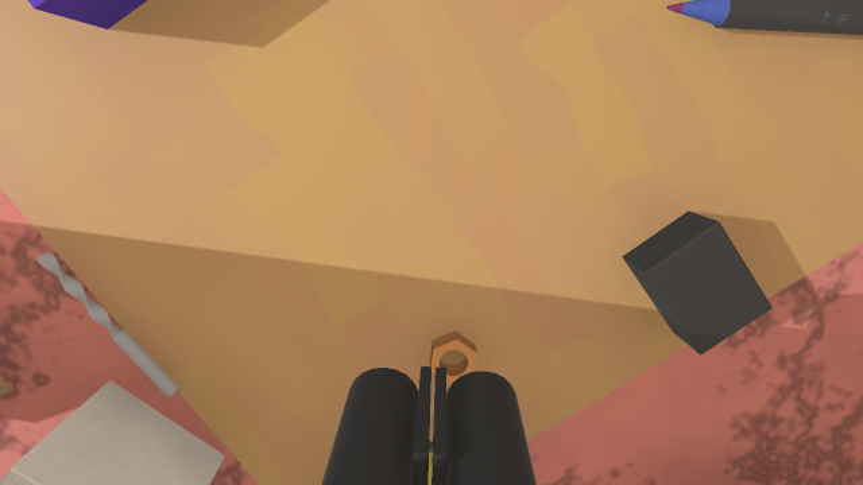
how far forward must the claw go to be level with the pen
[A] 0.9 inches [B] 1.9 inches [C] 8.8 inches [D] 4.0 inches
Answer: [D]
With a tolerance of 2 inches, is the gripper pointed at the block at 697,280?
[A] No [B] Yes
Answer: [A]
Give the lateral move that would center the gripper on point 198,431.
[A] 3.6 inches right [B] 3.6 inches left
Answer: [B]
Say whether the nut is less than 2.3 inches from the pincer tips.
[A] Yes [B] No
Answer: [B]
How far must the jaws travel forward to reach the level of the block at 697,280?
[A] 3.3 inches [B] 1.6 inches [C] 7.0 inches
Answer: [A]
